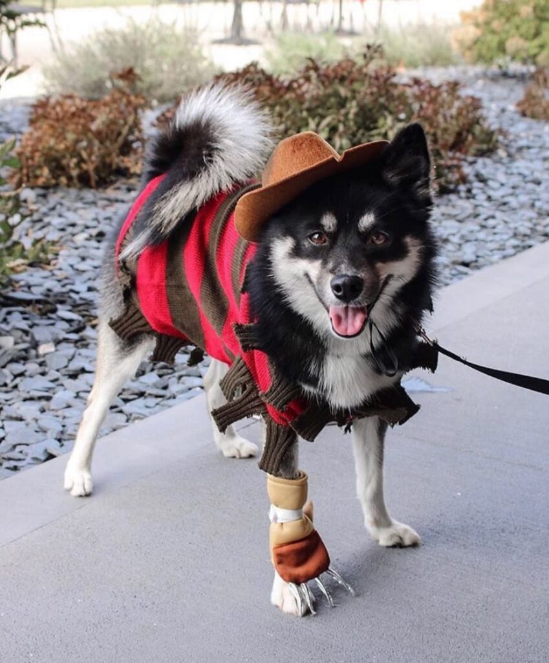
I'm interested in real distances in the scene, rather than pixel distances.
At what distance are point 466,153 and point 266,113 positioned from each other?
210 inches

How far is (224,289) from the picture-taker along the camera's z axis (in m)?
2.97

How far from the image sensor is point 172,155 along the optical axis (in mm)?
3398

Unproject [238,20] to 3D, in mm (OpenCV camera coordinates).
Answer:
(-645, -5538, 16828)

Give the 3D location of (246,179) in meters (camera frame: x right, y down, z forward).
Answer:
(-0.09, -0.52, 3.21)

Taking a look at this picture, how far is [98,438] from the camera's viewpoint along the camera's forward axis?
12.9 feet

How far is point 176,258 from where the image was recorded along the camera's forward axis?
10.4 ft

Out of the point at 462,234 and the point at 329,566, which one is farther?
the point at 462,234

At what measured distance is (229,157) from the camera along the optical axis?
125 inches

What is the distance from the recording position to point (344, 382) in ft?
8.68

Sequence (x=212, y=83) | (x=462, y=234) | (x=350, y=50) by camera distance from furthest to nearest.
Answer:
(x=350, y=50)
(x=462, y=234)
(x=212, y=83)

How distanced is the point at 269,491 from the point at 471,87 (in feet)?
34.3

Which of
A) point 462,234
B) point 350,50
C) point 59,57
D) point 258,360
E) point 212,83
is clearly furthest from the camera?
point 350,50

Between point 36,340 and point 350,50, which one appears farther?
point 350,50

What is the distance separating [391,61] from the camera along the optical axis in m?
13.5

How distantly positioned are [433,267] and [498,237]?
13.9 ft

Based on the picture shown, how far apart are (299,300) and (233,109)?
103cm

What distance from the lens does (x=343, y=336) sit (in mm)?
2492

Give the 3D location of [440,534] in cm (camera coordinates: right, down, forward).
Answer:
(56, 68, 317)

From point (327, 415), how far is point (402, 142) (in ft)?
2.60

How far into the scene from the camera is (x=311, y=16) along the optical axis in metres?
20.4

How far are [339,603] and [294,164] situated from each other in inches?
51.1

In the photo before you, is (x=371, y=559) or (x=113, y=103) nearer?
(x=371, y=559)
